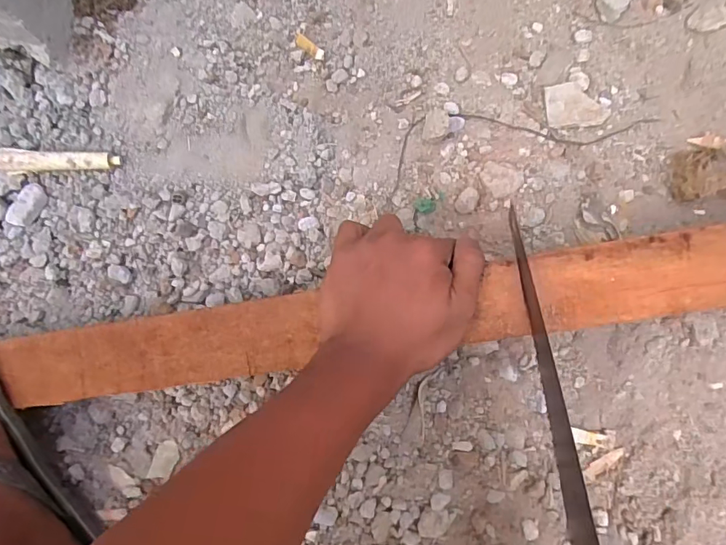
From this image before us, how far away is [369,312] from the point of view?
0.310 metres

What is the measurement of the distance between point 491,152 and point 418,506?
30.7cm

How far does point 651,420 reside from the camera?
374 millimetres

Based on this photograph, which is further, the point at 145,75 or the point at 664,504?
the point at 145,75

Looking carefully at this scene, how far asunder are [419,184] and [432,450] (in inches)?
8.89

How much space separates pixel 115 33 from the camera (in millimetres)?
426

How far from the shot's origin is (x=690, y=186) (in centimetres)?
37.2

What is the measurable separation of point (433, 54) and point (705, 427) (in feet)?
1.244

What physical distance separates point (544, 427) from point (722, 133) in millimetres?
279

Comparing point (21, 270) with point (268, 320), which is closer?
point (268, 320)

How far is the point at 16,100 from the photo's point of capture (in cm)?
43.2

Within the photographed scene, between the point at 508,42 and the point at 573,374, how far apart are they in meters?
0.294

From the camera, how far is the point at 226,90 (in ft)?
1.409

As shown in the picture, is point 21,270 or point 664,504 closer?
point 664,504

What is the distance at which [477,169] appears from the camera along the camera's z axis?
41.7 centimetres

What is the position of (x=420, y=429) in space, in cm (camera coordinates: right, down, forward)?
(4.8, 13.0, 39.5)

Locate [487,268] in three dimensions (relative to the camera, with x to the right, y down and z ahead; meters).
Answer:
(0.088, -0.003, 0.338)

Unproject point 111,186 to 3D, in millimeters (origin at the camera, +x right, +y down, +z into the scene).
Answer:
(-230, -78, 436)

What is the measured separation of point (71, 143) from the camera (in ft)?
1.445

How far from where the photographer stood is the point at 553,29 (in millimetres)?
421

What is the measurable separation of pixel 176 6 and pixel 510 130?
32.0 cm
